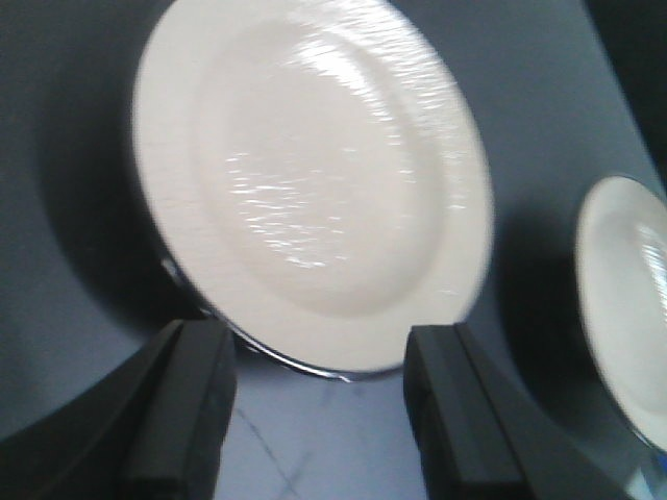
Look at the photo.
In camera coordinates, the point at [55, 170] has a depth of 9.8 inches.
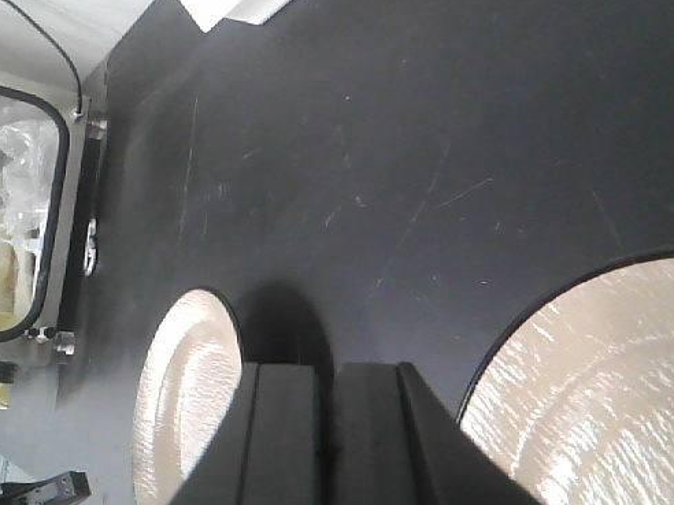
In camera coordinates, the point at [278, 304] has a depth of 22.0 inches.
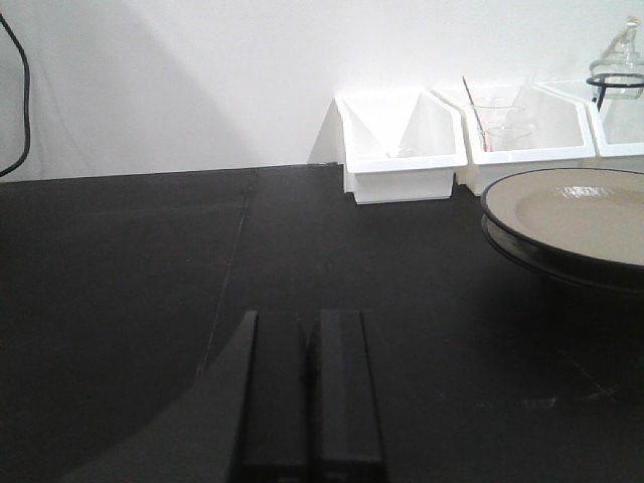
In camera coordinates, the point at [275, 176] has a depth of 32.1 inches.
